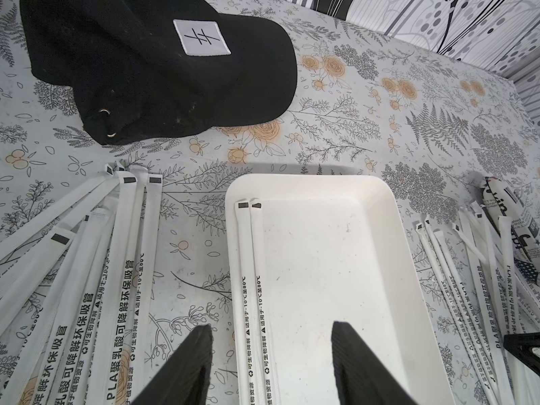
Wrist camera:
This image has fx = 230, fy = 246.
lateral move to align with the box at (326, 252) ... 2.5 inches to the right.
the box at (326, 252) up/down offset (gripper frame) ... 2.6 inches down.
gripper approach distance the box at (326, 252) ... 5.2 inches.
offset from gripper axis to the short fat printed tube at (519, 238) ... 13.9 inches to the right / 3.8 inches down.
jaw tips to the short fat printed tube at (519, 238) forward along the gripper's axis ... 8.0 inches.
